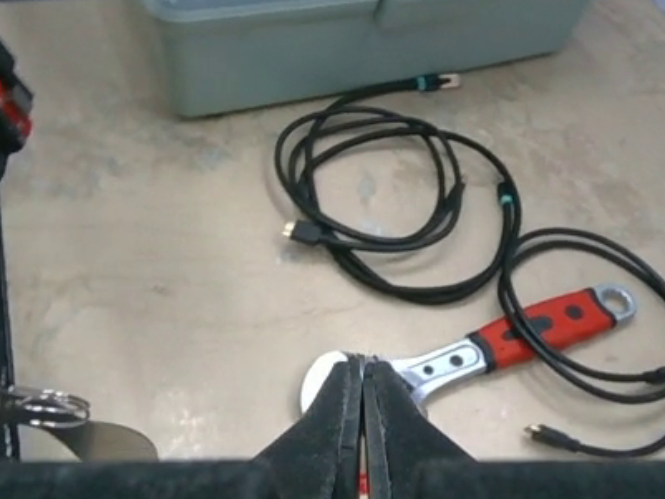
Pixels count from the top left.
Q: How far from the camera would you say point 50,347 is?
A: About 0.445 metres from the camera.
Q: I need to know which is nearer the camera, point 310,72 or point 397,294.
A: The closer one is point 397,294.
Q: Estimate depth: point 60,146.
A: It's roughly 0.549 metres from the lens.
